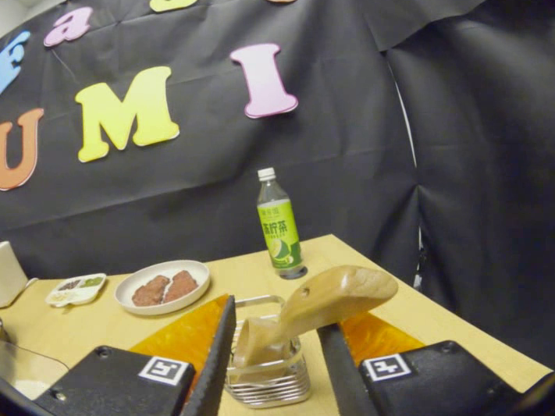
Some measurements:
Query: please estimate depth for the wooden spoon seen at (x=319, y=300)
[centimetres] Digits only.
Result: 9.6
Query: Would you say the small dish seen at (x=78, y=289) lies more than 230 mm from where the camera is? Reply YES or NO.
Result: YES.
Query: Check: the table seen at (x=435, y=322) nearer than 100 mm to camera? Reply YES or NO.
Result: NO.
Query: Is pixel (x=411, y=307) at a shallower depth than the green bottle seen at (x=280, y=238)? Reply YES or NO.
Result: YES.
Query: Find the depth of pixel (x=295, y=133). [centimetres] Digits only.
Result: 72.7
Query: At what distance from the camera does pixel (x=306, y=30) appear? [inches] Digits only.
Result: 25.9
